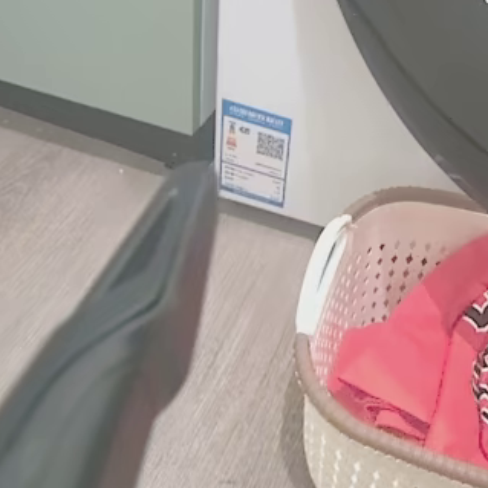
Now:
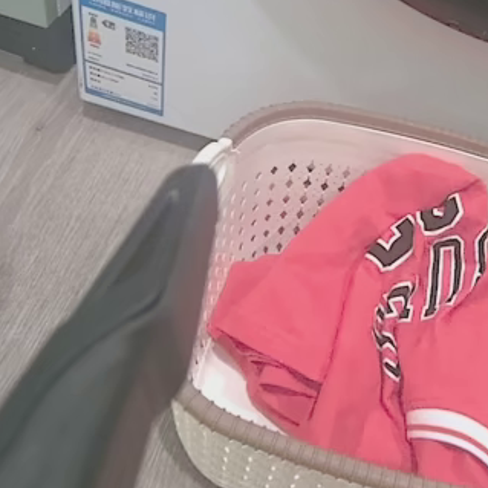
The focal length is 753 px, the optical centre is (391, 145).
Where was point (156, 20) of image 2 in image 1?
[284, 125]
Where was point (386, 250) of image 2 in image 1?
[480, 313]
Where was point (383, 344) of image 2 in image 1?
[480, 396]
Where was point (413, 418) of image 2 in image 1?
out of view
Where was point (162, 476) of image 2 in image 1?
out of view
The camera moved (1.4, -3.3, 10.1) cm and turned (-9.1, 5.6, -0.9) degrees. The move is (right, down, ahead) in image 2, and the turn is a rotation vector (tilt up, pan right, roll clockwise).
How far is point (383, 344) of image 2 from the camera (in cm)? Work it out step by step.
In image 1: (480, 396)
Lens distortion: small
Without the rotation = (480, 396) rotated by (9.1, -5.6, 0.9) degrees = (401, 268)
Shift in y = 268 - 344 = -76 px
Pixels from centre = 268 - 145 = 123 px
Depth = (focal length × move down - pixels from centre × move ahead) / shift = (753 × (-3.3) - 123 × 10.1) / (-76) = (-2484.9 - 1242.3) / (-76) = -3727.2 / (-76) = 49.0 cm
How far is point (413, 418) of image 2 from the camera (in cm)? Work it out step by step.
In image 1: out of view, so can't triangulate
Depth ≈ 47.3 cm
